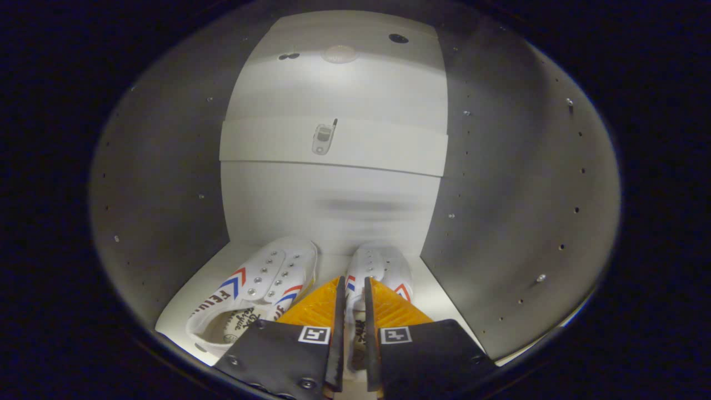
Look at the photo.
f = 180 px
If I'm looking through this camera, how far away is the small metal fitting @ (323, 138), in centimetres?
21.5 centimeters
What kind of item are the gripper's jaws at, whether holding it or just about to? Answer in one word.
Shoe
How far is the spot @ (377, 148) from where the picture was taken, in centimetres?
22.6 centimeters
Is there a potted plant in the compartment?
No, there isn't.
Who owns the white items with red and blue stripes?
The photo can't show who owns them.
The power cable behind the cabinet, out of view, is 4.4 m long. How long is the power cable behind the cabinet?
4.4 m
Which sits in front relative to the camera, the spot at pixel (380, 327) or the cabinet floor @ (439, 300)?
The spot at pixel (380, 327)
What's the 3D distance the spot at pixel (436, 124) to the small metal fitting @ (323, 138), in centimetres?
16.2 centimeters
